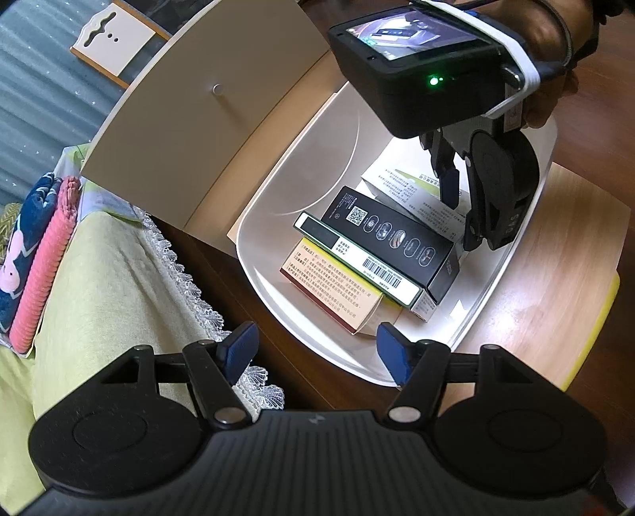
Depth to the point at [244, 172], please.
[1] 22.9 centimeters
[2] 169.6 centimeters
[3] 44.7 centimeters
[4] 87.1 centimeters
[3]
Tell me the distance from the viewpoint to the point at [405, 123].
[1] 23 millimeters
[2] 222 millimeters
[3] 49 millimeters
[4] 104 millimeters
[4]
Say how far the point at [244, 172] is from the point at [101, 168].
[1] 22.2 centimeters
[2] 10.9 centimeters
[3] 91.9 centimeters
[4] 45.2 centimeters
[1]
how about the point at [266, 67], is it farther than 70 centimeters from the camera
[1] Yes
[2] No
[2]
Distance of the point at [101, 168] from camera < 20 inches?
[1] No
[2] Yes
[2]
